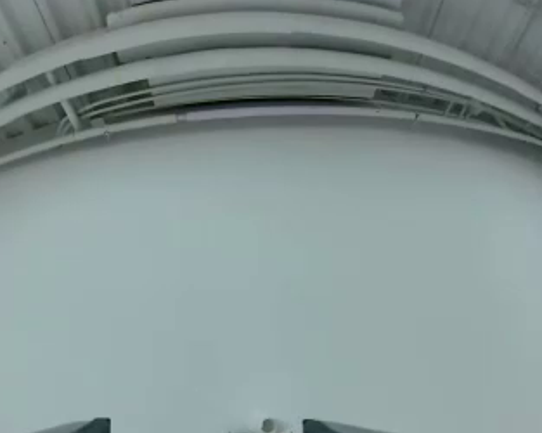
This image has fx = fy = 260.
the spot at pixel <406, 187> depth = 129.9 cm
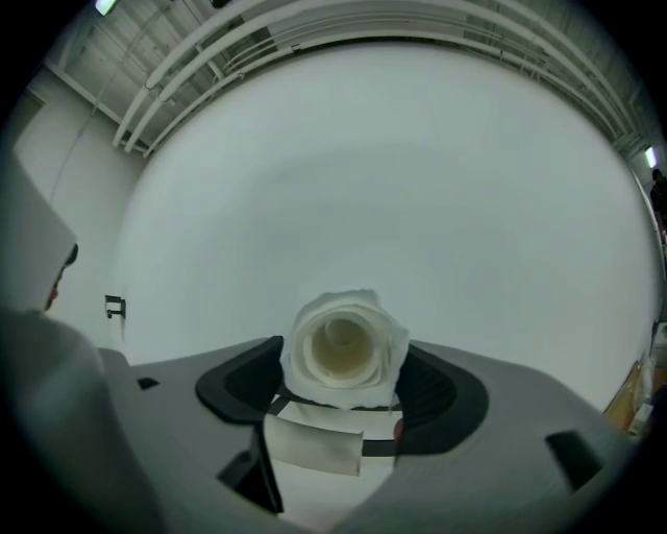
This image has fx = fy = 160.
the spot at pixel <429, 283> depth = 21.3 cm
